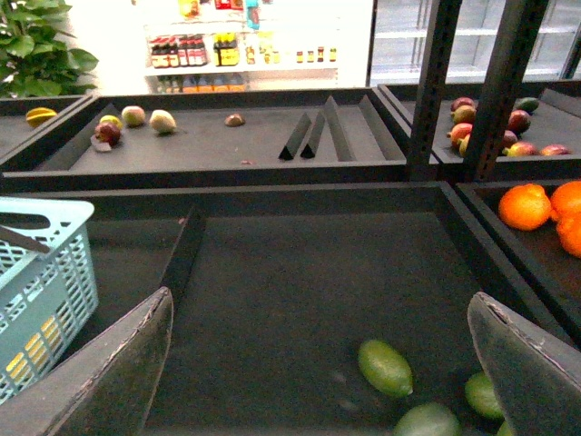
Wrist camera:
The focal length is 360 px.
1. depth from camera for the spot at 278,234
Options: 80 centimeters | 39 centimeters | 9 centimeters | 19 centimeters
80 centimeters
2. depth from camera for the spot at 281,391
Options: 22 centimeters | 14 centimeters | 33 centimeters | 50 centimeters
50 centimeters
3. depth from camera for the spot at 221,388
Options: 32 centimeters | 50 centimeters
50 centimeters
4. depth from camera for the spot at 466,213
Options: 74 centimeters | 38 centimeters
74 centimeters
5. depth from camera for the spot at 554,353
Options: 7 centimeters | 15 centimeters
7 centimeters
